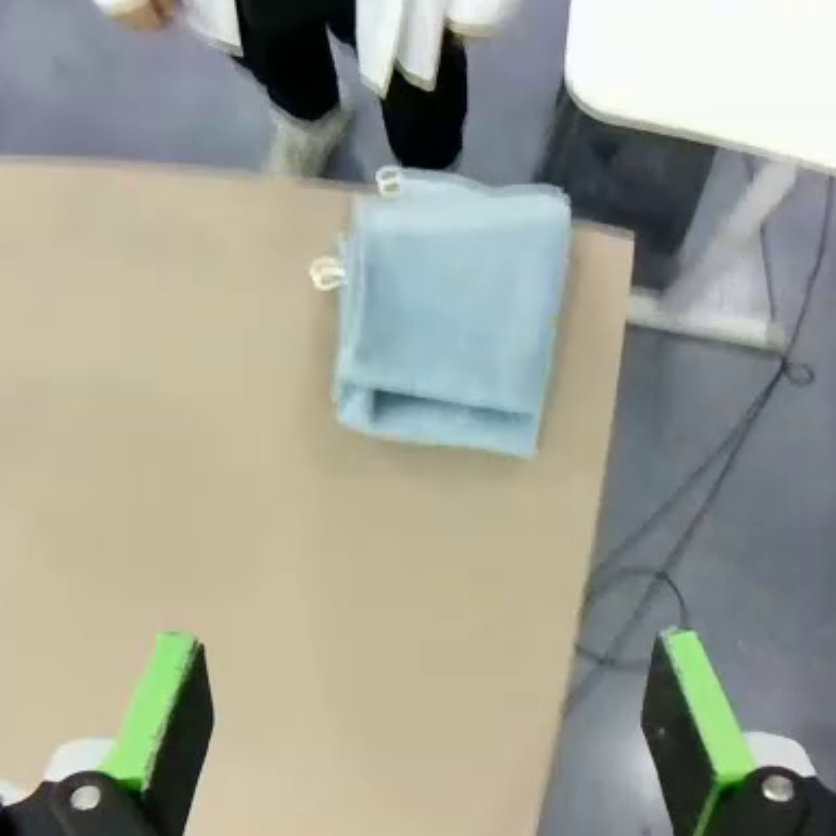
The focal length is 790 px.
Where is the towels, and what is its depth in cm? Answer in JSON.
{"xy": [452, 318], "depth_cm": 62.9}
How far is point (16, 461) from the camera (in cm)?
66.9
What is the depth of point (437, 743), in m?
0.609
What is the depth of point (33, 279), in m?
0.691
